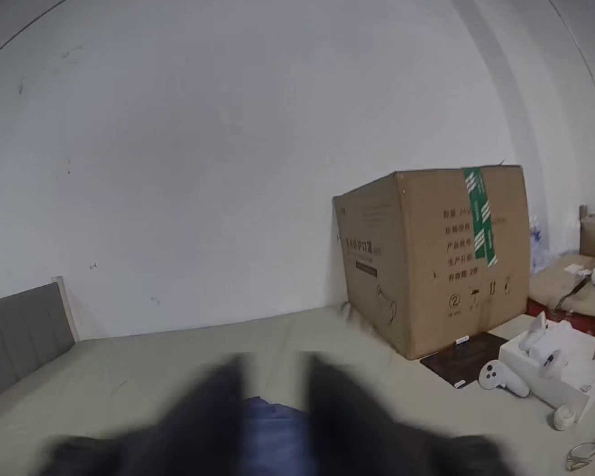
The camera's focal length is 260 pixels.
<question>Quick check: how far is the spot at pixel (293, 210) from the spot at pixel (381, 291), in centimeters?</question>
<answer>About 56.1 centimeters.</answer>
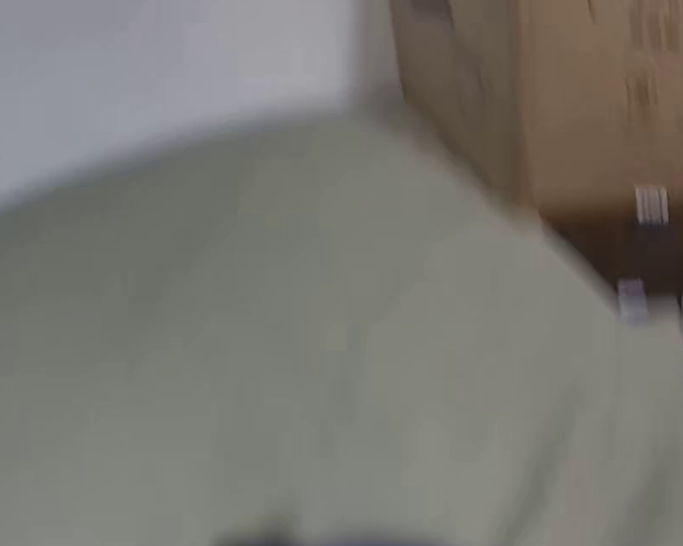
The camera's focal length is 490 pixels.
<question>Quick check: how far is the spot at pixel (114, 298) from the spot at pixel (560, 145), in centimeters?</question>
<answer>About 50.5 centimeters.</answer>
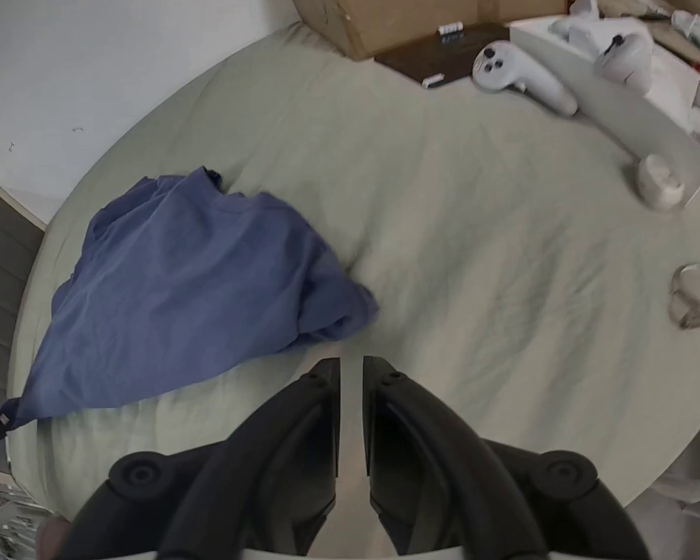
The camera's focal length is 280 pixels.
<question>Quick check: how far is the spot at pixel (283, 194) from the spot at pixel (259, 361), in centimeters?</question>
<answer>About 16.1 centimeters.</answer>
